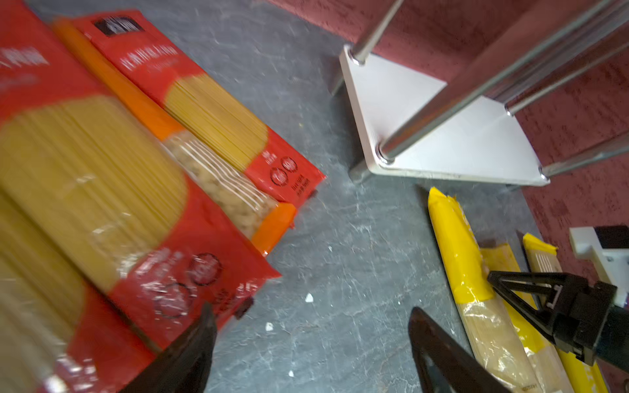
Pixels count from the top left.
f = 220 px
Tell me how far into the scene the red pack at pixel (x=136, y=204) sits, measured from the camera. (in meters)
0.149 m
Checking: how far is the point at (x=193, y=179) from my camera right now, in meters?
0.185 m
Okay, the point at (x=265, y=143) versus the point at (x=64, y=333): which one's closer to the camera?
The point at (x=64, y=333)
